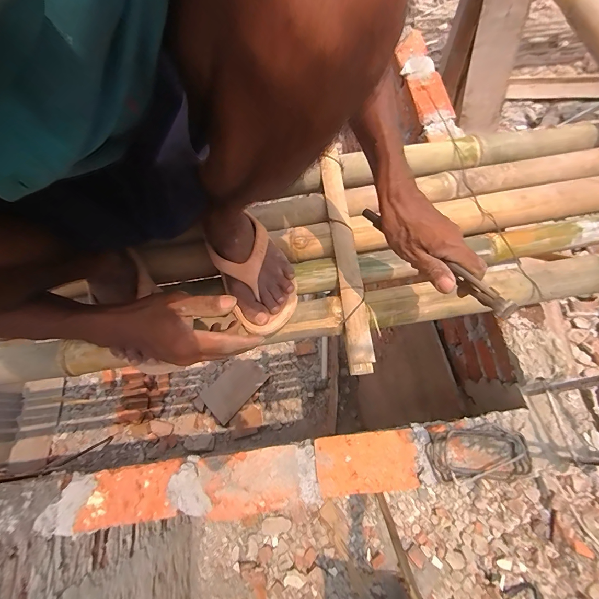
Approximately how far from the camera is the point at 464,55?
211.6cm

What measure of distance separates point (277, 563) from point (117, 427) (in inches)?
56.65

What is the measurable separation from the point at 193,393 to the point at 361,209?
222.1cm

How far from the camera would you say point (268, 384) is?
236.5 centimetres

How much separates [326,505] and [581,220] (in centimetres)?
213.3

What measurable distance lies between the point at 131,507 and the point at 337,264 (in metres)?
0.489

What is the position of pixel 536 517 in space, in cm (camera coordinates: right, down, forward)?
(144.0, 132.6, 195.9)

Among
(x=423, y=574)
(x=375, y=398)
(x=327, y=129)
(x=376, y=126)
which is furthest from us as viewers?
(x=423, y=574)

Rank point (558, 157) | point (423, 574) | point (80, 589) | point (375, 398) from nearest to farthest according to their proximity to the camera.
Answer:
point (558, 157), point (80, 589), point (375, 398), point (423, 574)

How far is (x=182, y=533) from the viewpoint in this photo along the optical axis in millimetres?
1872

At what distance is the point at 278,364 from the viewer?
7.905ft

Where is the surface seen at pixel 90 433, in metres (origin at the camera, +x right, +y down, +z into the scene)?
(-1.517, 0.974, 2.342)

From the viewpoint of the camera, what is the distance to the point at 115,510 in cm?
48.4

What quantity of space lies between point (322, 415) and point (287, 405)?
258 millimetres

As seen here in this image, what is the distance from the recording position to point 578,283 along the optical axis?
494 mm

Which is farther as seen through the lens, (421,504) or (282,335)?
(421,504)

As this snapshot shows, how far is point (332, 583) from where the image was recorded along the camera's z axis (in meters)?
1.910

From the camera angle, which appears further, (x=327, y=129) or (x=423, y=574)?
(x=423, y=574)

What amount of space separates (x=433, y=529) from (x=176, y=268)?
7.533 ft

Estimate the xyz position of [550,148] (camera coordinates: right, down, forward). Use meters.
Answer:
(0.473, -0.285, 0.608)

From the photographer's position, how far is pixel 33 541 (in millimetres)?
983

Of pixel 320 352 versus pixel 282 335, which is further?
pixel 320 352

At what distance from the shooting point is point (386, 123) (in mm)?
337
